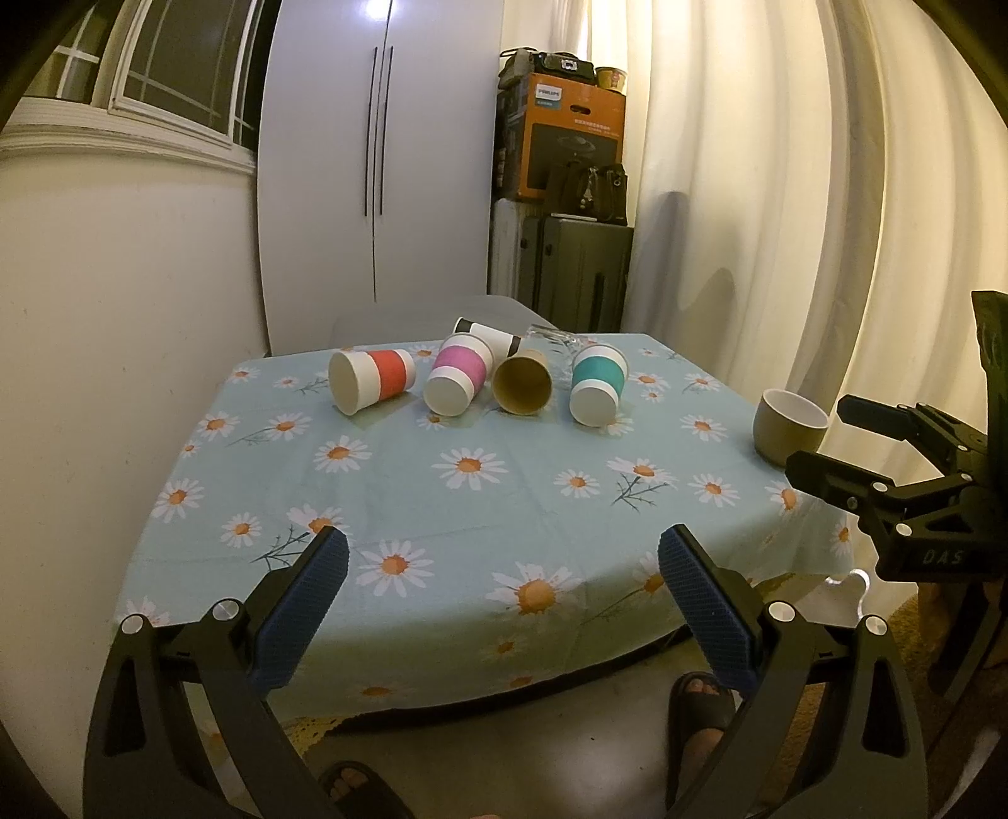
After a quarter turn clockwise, is the black-banded cup @ 489,332 below or above the tan mug? Above.
Wedging a spacer between the tan mug and the red-banded cup @ 371,380, should it be placed just left or right of the tan mug in the image? Left.
